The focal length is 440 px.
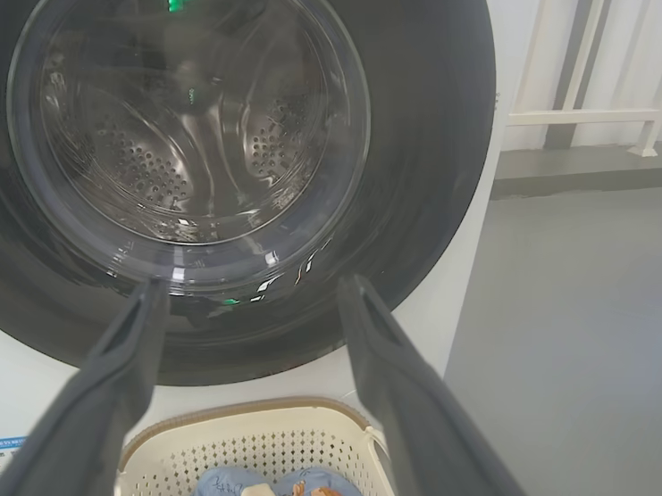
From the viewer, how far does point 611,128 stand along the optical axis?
1637 millimetres

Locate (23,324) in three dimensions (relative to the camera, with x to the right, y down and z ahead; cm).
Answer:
(-27.1, 7.0, 35.7)

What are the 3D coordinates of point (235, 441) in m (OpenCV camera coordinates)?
(-0.116, 0.232, 0.534)

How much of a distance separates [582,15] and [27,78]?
1.591m

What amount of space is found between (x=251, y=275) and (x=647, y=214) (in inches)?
53.27

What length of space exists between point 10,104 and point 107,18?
0.101 meters

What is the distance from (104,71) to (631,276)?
115.7 centimetres

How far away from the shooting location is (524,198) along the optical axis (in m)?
1.435

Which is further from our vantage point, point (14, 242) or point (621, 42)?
point (621, 42)

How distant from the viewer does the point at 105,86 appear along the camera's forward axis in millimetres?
338

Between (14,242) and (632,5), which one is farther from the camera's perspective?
(632,5)

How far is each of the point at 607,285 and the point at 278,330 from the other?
884mm

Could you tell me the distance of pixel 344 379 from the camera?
1.819 ft

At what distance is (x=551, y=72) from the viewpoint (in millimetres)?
1454

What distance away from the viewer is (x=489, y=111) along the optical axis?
1.182 feet

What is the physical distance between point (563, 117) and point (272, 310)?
1425 mm

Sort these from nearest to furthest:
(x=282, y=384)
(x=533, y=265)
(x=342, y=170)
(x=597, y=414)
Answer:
(x=342, y=170), (x=282, y=384), (x=597, y=414), (x=533, y=265)

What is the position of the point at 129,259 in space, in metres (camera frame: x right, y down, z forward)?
(-0.194, 0.012, 0.403)

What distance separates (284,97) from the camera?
390mm

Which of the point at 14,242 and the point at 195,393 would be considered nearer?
the point at 14,242

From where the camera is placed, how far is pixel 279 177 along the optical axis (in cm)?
43.8

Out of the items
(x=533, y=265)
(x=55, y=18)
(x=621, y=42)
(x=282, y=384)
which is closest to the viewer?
(x=55, y=18)

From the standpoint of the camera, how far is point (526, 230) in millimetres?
1245
